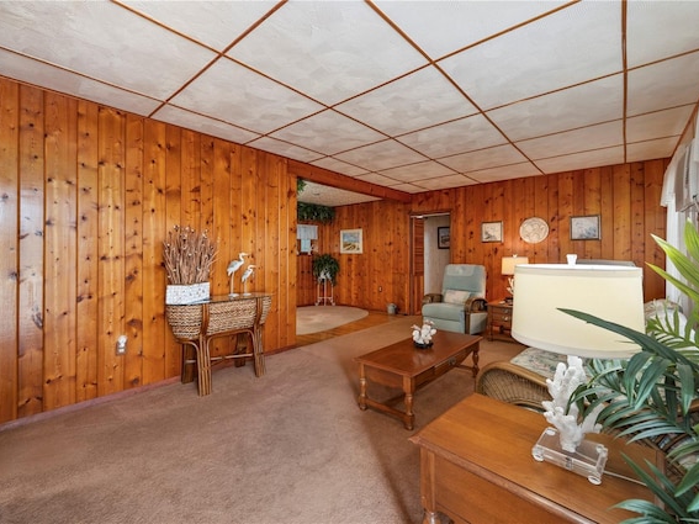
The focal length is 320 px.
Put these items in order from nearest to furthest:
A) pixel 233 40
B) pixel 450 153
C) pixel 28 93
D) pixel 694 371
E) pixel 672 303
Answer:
pixel 694 371, pixel 233 40, pixel 28 93, pixel 672 303, pixel 450 153

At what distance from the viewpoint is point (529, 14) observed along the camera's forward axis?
60.9 inches

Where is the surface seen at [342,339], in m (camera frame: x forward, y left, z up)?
(4.47, 0.10, -1.09)

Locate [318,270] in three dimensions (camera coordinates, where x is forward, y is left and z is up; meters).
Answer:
(7.65, 0.74, -0.20)

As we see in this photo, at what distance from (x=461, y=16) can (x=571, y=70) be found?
3.21ft

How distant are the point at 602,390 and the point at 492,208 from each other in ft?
15.9

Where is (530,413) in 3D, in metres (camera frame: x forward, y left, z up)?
(1.26, -0.72, -0.60)

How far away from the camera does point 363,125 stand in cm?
291

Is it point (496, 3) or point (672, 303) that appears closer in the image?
point (496, 3)

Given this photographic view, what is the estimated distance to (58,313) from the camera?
2382 millimetres

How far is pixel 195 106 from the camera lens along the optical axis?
258 cm

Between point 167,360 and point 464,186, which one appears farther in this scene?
point 464,186

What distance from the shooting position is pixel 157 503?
1.52 meters

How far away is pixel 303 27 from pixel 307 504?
2374mm

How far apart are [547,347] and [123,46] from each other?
8.36 ft

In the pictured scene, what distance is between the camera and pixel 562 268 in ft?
3.07

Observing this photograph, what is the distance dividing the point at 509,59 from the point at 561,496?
2.18 metres

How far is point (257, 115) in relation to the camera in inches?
107

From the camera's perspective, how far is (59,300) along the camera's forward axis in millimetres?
2389

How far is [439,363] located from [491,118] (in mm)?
2125

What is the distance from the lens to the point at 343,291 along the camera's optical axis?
7.63m

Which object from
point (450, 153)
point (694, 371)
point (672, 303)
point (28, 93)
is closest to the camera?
point (694, 371)

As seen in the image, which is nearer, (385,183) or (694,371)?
(694,371)
